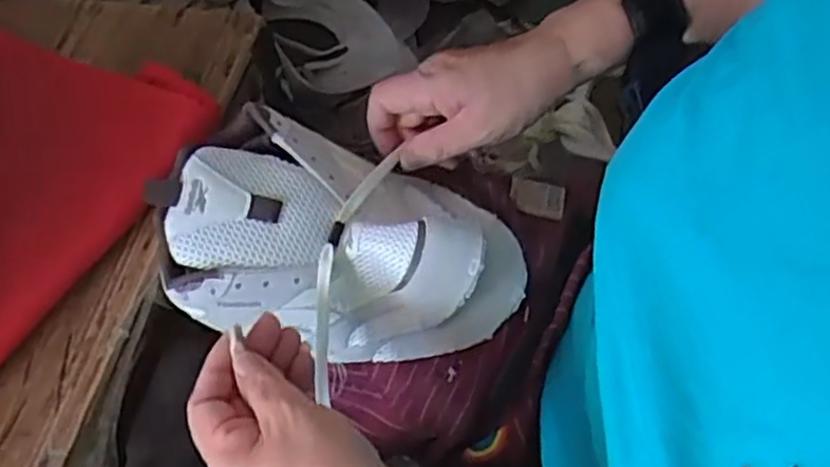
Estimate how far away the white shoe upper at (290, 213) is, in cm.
48.8
